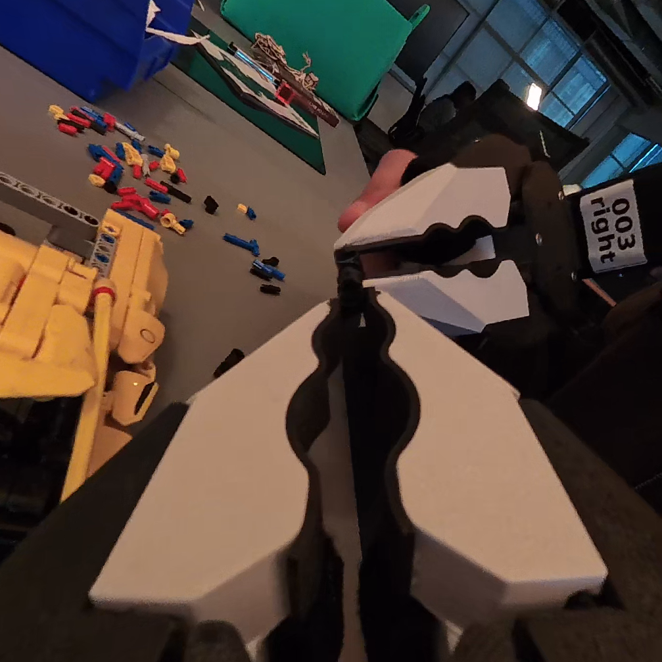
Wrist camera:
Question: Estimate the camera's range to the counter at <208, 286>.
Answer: 340 mm

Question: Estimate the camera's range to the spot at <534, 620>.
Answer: 59 mm

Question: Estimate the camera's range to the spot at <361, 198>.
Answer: 226 mm

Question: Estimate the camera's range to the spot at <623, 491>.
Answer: 75 mm

